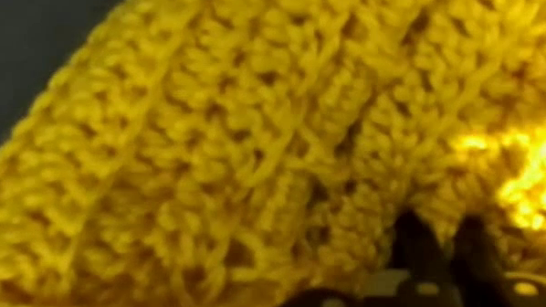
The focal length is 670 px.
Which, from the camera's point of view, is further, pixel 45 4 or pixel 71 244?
pixel 45 4

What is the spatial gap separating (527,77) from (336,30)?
0.040 metres

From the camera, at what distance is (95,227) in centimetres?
13.2

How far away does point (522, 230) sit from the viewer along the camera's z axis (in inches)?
5.56

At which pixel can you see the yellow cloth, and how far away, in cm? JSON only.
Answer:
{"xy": [283, 95], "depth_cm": 13.2}

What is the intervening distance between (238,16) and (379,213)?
4.9 cm

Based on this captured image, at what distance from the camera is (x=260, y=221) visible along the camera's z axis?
13.5 cm

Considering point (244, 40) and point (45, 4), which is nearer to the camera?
point (244, 40)

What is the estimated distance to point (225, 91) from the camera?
0.132 meters

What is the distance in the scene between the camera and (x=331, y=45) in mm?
131

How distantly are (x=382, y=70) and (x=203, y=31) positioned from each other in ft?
0.117

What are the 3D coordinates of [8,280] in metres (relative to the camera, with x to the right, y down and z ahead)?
(-0.050, 0.025, 0.131)

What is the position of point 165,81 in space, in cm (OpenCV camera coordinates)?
(-2.0, -1.4, 13.2)

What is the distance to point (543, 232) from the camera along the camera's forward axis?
0.461 feet

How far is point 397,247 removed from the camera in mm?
153

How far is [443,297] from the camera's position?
123 millimetres

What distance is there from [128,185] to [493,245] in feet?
0.266
